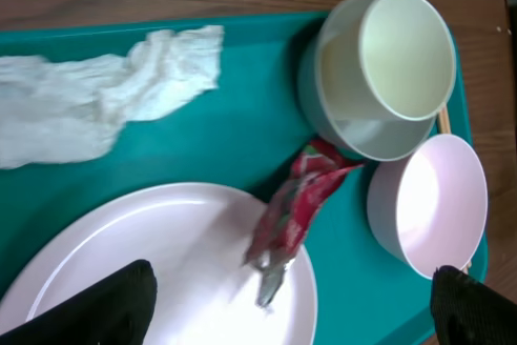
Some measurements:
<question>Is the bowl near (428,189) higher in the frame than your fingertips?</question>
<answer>yes</answer>
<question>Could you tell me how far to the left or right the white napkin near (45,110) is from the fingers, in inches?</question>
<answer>left: 4.9 in</answer>
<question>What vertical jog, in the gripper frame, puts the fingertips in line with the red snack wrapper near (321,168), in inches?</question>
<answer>down: 1.6 in</answer>
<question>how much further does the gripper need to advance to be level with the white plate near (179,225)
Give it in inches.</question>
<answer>roughly 4.0 in</answer>
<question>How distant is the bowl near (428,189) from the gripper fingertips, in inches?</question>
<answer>roughly 10.6 in</answer>
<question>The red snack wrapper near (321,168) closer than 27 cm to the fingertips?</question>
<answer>yes</answer>
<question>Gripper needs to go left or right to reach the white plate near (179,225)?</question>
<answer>left</answer>
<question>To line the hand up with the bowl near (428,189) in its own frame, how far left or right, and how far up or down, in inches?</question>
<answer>right: 5.1 in / down: 4.0 in</answer>
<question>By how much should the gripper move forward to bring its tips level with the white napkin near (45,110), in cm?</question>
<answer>roughly 9.3 cm</answer>
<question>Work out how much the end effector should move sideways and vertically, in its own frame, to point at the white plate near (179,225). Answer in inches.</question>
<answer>left: 2.8 in / down: 2.3 in</answer>
